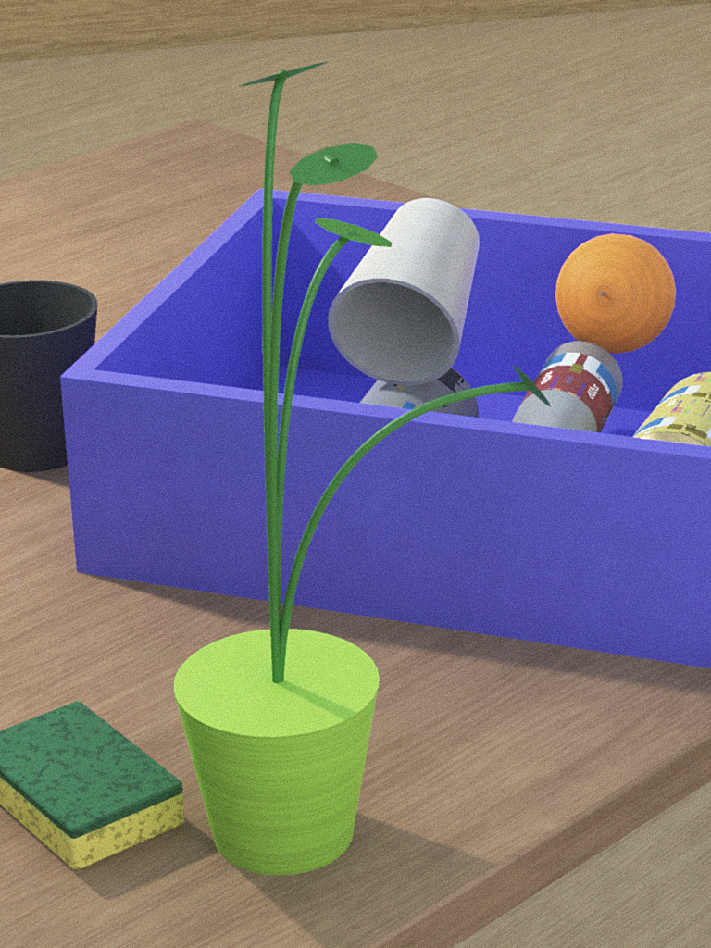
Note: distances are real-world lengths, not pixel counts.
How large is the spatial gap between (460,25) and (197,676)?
12.192 ft

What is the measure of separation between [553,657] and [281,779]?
244 millimetres

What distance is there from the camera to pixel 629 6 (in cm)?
477.5

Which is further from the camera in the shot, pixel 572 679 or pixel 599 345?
pixel 599 345

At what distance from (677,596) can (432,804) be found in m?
0.183

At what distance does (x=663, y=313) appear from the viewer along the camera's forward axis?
1.411 metres

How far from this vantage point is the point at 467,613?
1315 mm

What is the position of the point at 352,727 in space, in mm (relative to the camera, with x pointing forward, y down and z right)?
(1097, 112, -1)

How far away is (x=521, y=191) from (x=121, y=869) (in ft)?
9.385

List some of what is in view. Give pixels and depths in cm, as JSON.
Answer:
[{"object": "cup", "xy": [400, 316], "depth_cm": 146.5}]

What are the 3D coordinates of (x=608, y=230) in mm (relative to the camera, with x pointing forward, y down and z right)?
(1506, -147, 154)

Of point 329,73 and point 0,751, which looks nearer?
point 0,751

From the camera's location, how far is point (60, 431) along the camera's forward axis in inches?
58.74

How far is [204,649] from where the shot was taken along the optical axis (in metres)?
1.147

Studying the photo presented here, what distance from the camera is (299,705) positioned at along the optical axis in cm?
110.1

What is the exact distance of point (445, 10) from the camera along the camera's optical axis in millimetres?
4703

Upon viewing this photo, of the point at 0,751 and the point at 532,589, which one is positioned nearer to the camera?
the point at 0,751

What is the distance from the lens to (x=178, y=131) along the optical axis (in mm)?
2057
